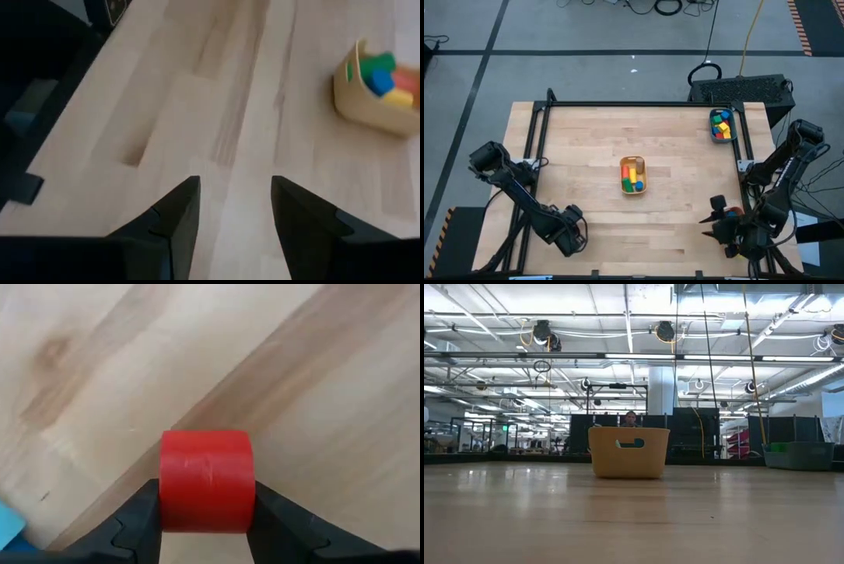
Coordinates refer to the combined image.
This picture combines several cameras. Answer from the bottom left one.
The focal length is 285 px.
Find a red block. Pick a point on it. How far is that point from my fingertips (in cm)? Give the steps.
Where the fingertips would meet: pixel (199, 494), depth ≈ 11.0 cm
Red block: pixel (206, 482), depth ≈ 9.1 cm
Ahead = object depth − fingertip depth = 9.1 − 11.0 = -1.9 cm
Right of the fingertips ≈ 0.0 cm
Down from the fingertips ≈ -0.7 cm
Straight-line distance = √(ahead² + right² + down²) = √((-1.9)² + 0.0² + (-0.7)²) = 2.0 cm
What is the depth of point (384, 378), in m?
0.106
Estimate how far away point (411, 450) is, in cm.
11.4
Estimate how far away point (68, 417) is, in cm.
11.4
